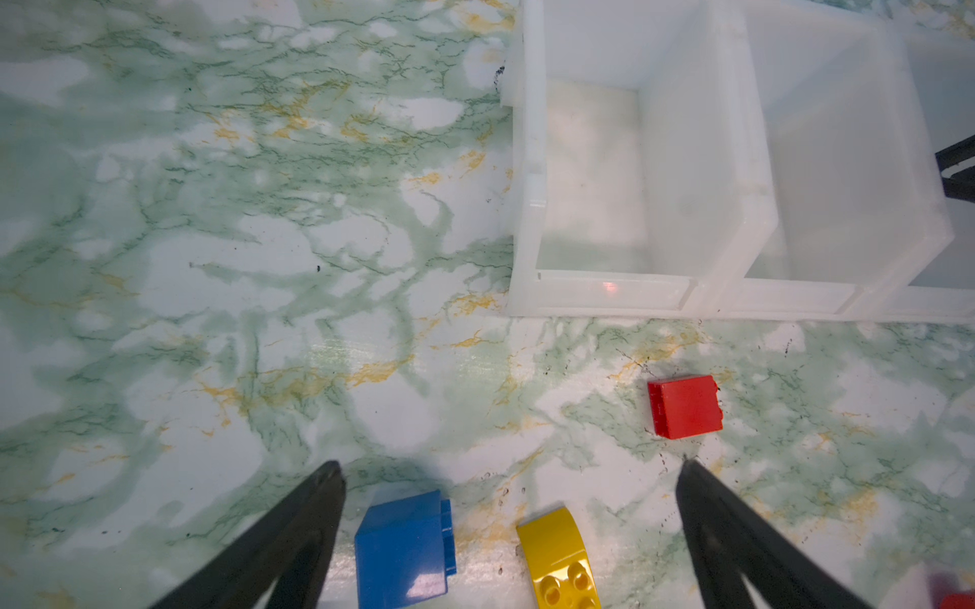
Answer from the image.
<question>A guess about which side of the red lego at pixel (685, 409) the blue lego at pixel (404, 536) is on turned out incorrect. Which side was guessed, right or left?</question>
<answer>right</answer>
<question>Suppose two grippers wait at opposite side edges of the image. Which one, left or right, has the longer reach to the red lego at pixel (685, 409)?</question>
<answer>left</answer>
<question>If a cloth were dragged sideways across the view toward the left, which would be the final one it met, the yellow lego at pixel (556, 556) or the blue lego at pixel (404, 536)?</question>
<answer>the blue lego</answer>
